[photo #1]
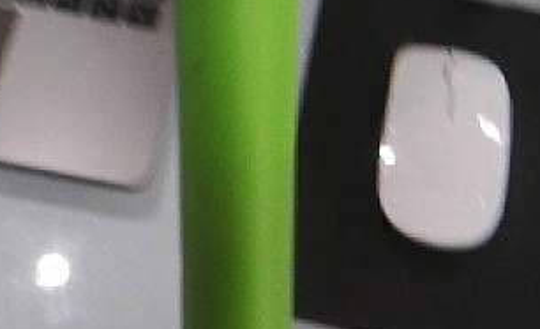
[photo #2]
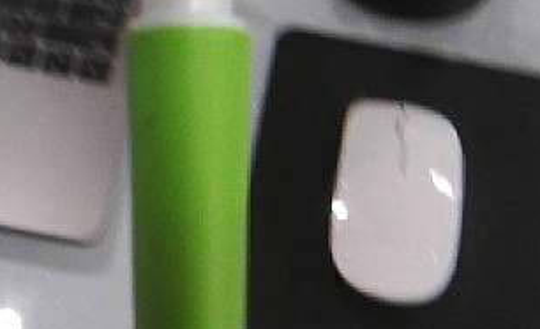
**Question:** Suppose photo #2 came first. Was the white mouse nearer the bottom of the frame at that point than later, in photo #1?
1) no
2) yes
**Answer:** 2

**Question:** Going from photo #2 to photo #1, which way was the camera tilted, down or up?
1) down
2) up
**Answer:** 1

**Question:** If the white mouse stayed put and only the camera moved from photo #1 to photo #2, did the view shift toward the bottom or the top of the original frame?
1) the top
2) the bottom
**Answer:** 1

